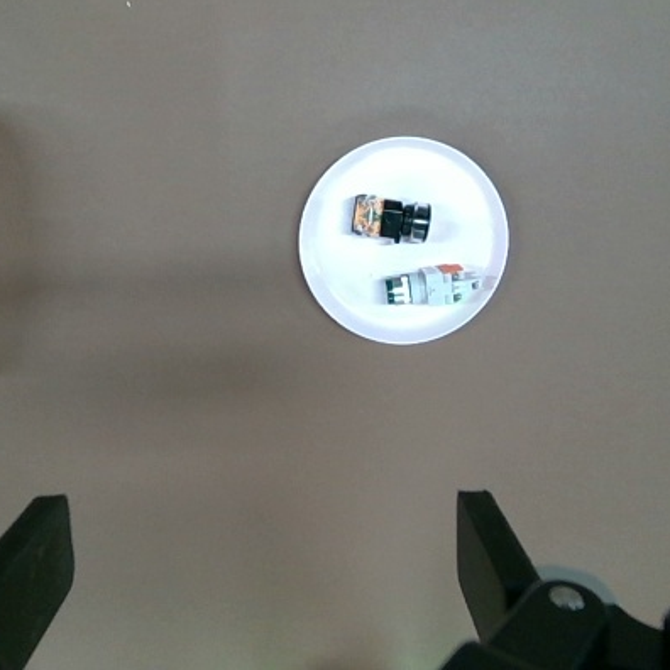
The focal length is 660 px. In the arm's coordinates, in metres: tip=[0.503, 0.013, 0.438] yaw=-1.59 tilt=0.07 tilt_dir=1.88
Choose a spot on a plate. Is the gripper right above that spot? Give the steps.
Plate: at (345, 264)
Going straight down, the gripper lands at: (321, 265)
Error right in the picture: about 0.023 m
Error up in the picture: about 0.000 m
Picture right, in the arm's axes = (cos(yaw), sin(yaw)) = (cos(-1.59), sin(-1.59)) = (-0.019, -1.000)
Picture up, in the arm's axes = (-sin(yaw), cos(yaw)) = (1.000, -0.019)
Move = error right * picture right + error up * picture up = 0.023 * (-0.019, -1.000) + 0.000 * (1.000, -0.019) = (0.000, -0.023) m
Target = tip + move = (0.503, 0.013) + (0.000, -0.023) = (0.503, -0.010) m
Length of the move = sqrt(0.000^2 + (-0.023)^2) = 0.023 m
Lined up (within 0.02 m)? 0.023 >= 0.02, so no
